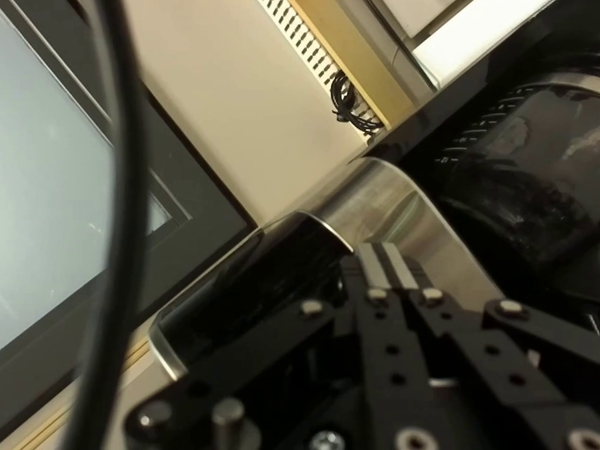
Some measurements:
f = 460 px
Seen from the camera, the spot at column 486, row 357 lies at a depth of 9.6 cm.
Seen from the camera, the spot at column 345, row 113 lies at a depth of 59.1 cm.
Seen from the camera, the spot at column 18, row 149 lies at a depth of 56.1 cm.
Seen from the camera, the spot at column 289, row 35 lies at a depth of 62.2 cm.
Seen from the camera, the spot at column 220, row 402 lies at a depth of 8.7 cm.
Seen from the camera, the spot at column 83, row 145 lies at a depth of 58.0 cm.
